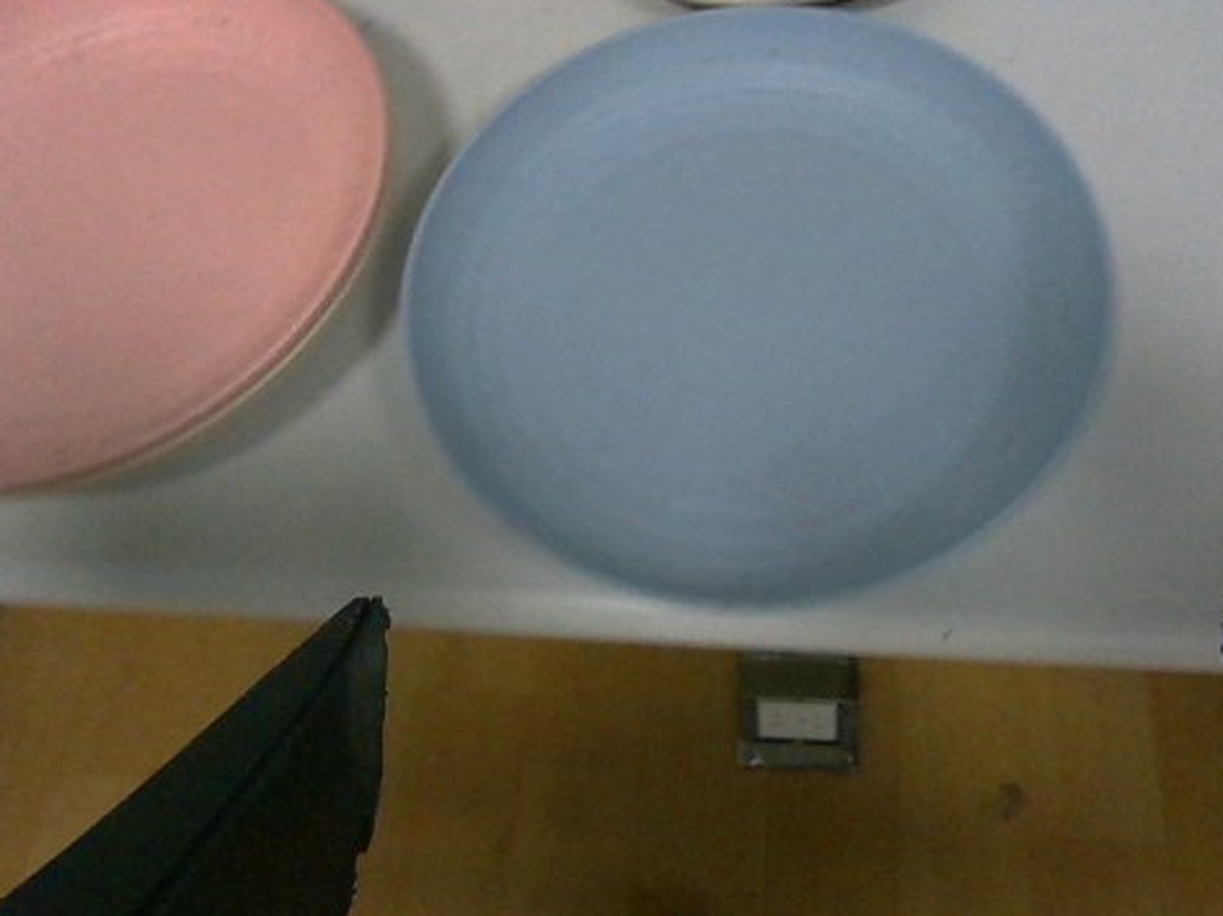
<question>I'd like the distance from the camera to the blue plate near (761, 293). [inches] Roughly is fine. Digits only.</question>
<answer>14</answer>
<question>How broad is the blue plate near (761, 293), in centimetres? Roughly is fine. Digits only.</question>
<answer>22</answer>
